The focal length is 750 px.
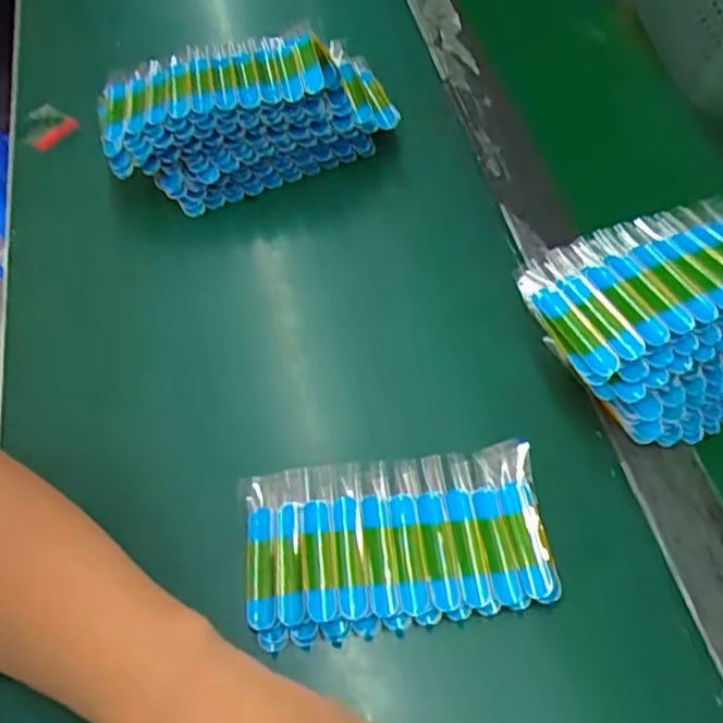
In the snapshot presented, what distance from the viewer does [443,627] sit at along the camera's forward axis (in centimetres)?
37.6

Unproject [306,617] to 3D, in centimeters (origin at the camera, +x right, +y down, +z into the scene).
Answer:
(-2.7, 12.5, 36.5)

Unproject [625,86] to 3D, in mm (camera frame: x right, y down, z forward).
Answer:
(419, -437, 1187)

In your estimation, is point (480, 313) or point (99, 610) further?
point (480, 313)

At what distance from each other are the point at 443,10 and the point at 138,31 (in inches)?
18.04

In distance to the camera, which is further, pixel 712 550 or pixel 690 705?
pixel 712 550

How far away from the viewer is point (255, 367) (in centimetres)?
66.1

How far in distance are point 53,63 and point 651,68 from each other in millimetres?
894

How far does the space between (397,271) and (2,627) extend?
345 millimetres

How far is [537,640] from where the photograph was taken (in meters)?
0.372

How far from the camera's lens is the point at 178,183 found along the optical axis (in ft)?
1.693

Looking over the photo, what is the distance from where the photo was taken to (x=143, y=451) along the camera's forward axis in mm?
737

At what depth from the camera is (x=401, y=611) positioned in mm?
370

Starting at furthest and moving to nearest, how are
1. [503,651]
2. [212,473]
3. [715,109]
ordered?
[715,109], [212,473], [503,651]

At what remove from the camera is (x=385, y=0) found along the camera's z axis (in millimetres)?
687

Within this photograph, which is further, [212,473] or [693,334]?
[212,473]

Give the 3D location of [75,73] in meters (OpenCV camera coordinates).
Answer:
(-0.420, -0.423, 1.099)

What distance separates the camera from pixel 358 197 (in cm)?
54.8

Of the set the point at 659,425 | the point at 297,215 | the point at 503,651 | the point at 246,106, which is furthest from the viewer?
the point at 297,215

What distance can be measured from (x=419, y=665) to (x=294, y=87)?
37.0cm

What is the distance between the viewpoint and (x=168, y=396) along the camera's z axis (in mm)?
708

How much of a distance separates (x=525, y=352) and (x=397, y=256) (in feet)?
0.388

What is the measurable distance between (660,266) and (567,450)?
19.3 cm
